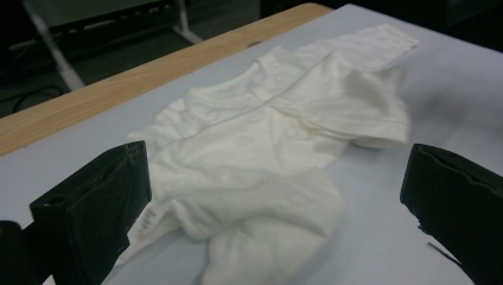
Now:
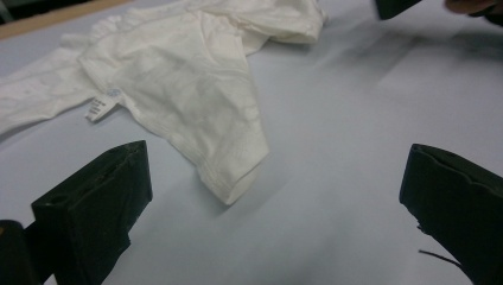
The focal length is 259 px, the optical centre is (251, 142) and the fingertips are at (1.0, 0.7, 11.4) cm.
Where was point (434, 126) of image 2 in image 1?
out of view
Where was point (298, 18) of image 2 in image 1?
[378, 119]
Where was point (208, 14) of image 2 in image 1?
[277, 113]
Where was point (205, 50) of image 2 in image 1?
[273, 158]
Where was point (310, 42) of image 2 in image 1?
[396, 146]
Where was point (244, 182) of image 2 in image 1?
out of view
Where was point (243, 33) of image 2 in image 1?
[316, 139]
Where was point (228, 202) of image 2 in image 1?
out of view
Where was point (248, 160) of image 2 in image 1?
out of view
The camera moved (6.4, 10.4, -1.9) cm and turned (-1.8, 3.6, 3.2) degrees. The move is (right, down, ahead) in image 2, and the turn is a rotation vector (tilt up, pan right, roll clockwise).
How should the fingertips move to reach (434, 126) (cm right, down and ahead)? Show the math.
In image 1: out of view, so can't triangulate
Depth: about 21.4 cm
Right of the camera: about 15.3 cm
Down from the camera: about -1.4 cm
Offset = (right, down, depth) - fingertips = (15.3, -1.4, 21.4) - (1.0, 0.7, 11.4) = (14.3, -2.1, 10.0) cm
Between the fingers? no
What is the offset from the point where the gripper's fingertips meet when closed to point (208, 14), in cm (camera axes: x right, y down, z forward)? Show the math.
In image 1: (277, 113)
Lens distortion: small
Without the rotation = (277, 113) rotated by (1.8, -3.6, -3.2) degrees = (259, 104)
Disparity in y = 104 - 14 = 90 px
Pixels from centre = 104 - 142 = -38 px
Depth = (focal length * move down - pixels from centre * move ahead) / disparity = (259 * 10.4 - (-38) * (-1.9)) / 90 = (2693.6 - 72.2) / 90 = 2621.4 / 90 = 29.1 cm
Right of the camera = (x - centre x) * depth / focal length = (208 - 251) * 29.1 / 259 = -4.8 cm
Down from the camera = (y - centre y) * depth / focal length = (14 - 142) * 29.1 / 259 = -14.4 cm
Offset = (right, down, depth) - fingertips = (-4.8, -14.4, 29.1) - (1.0, 0.7, 11.4) = (-5.8, -15.1, 17.7) cm
Between the fingers? no
